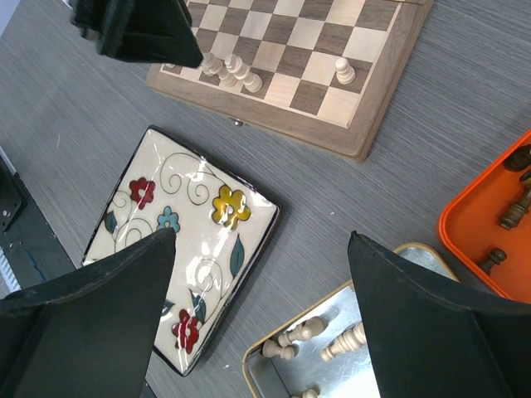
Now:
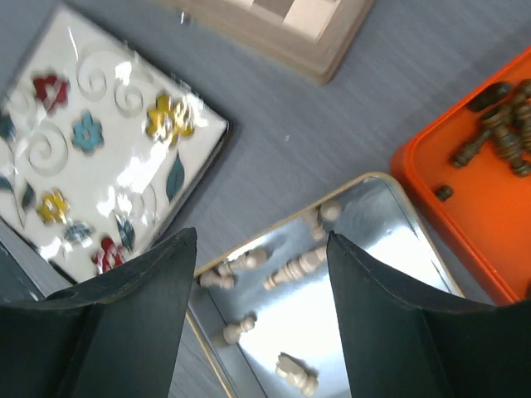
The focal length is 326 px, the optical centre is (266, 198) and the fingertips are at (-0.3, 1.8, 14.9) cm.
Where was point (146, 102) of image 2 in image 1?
[211, 194]
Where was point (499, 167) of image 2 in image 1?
out of view
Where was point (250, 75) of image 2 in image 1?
[294, 163]
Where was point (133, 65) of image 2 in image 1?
[200, 166]
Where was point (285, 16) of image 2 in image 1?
[317, 114]
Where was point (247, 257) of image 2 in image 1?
[304, 327]
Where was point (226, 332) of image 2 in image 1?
out of view
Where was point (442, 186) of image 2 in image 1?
[493, 250]
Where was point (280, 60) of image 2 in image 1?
[319, 147]
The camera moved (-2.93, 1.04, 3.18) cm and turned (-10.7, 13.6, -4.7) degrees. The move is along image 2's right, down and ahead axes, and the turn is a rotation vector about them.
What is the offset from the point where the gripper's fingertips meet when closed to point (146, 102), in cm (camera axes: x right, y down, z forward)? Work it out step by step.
Match in image 1: (211, 194)
Lens distortion: small, but there's too little parallax to triangulate reliably
Depth by eye ≈ 29.5 cm
Right of the camera ≈ -11.0 cm
Down from the camera ≈ -8.8 cm
Offset = (right, down, depth) - fingertips = (-11.0, -8.8, 29.5) - (-0.3, 1.8, 14.9) = (-10.7, -10.6, 14.6) cm
Would closing now pinch that exact spot? no
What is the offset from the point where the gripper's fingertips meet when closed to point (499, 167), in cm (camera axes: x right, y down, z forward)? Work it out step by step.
Match in image 1: out of view, so can't triangulate
Depth by eye ≈ 25.2 cm
Right of the camera ≈ 18.3 cm
Down from the camera ≈ -2.4 cm
Offset = (right, down, depth) - fingertips = (18.3, -2.4, 25.2) - (-0.3, 1.8, 14.9) = (18.6, -4.2, 10.3) cm
Would closing now pinch that exact spot? no
